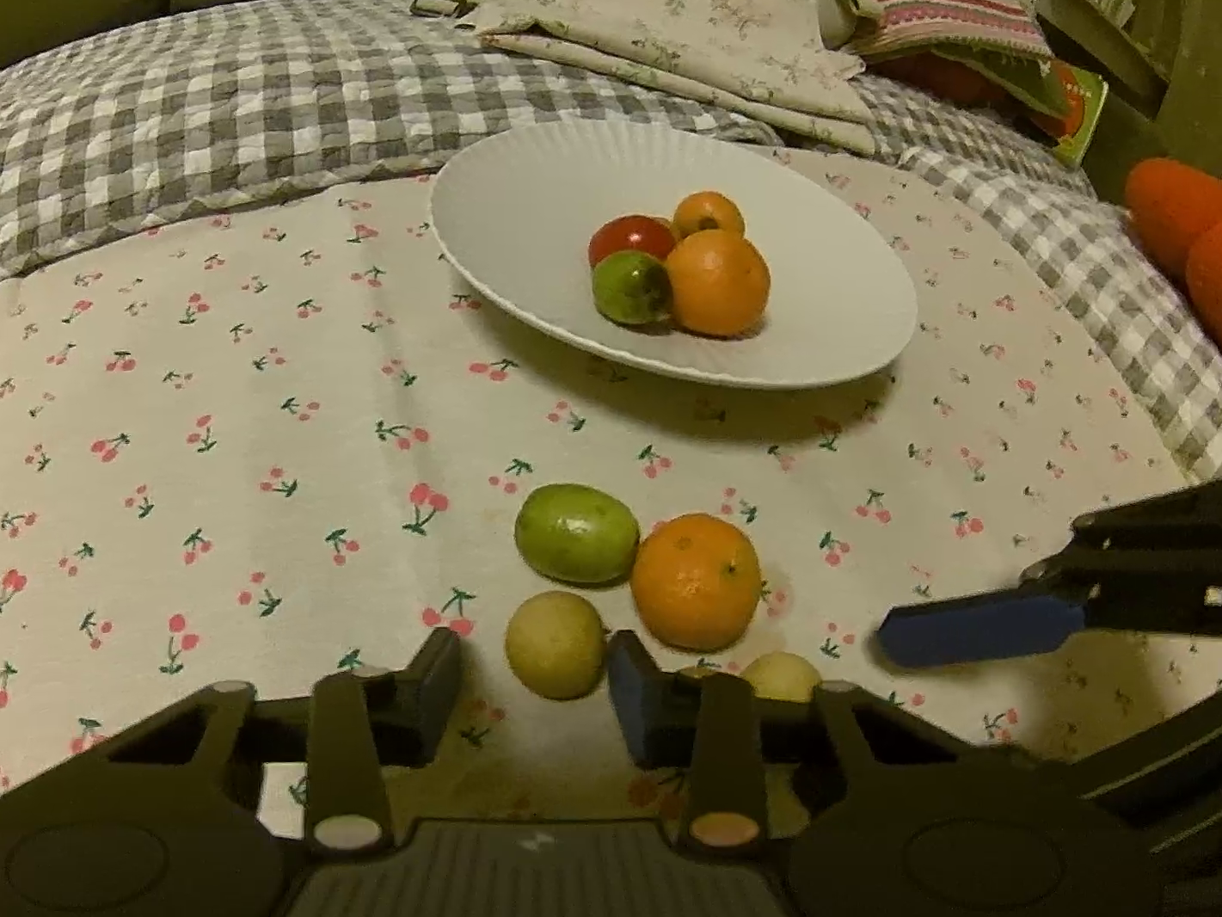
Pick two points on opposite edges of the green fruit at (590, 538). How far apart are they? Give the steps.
Physical size ≈ 3.5 cm
Edges: (516, 519), (637, 551)
Size in the image = √((637 - 516)² + (551 - 519)²) = 125 px
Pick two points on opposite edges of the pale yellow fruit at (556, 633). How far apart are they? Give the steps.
Physical size ≈ 2.7 cm
Edges: (547, 698), (563, 592)
Size in the image = √((563 - 547)² + (698 - 592)²) = 107 px
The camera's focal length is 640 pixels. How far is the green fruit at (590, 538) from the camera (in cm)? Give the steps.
Depth = focal length · physical size / size in the image = 640 · 3.5 / 125 = 17.9 cm
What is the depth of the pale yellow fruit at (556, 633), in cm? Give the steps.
Depth = focal length · physical size / size in the image = 640 · 2.7 / 107 = 16.1 cm
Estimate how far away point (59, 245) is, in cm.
26.2
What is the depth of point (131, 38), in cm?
44.3
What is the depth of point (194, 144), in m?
0.28
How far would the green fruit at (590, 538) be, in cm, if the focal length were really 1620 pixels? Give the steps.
Depth = focal length · physical size / size in the image = 1620 · 3.5 / 125 = 45.4 cm
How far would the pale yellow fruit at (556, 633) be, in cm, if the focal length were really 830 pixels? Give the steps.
Depth = focal length · physical size / size in the image = 830 · 2.7 / 107 = 20.9 cm
